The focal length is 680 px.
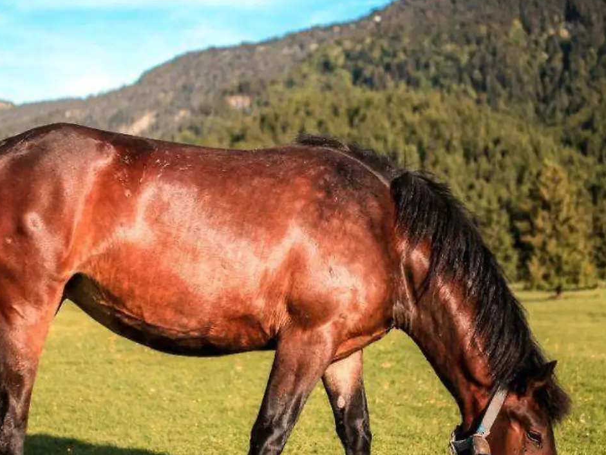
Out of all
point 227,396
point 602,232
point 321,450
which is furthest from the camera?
point 602,232

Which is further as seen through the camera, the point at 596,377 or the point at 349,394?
the point at 596,377

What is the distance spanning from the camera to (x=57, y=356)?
63.8 ft

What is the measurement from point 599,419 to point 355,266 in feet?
26.4

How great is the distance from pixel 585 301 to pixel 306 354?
4221 cm

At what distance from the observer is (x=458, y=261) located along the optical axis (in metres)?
5.14

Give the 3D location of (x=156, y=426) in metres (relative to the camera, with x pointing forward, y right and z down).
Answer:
(11.08, -2.43, 3.29)

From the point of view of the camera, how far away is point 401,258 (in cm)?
512

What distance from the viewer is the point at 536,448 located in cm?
492

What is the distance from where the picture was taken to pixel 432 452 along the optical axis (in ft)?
29.3

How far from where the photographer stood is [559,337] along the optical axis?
2629 centimetres

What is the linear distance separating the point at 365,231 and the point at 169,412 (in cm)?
866

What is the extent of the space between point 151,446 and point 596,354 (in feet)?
45.0

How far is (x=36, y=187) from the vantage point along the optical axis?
473 centimetres

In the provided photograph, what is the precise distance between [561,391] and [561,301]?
41572 millimetres

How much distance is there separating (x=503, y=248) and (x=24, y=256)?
233 ft

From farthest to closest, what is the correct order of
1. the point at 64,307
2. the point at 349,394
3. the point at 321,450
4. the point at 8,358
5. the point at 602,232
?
the point at 602,232
the point at 64,307
the point at 321,450
the point at 349,394
the point at 8,358

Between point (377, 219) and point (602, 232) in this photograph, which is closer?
point (377, 219)

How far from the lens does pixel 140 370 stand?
16.9 metres

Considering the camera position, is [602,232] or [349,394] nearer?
[349,394]

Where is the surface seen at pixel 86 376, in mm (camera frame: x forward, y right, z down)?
(16242, -5278, 3633)

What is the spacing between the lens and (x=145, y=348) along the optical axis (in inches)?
840

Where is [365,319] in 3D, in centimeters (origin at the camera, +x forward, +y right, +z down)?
(480, 43, 65)
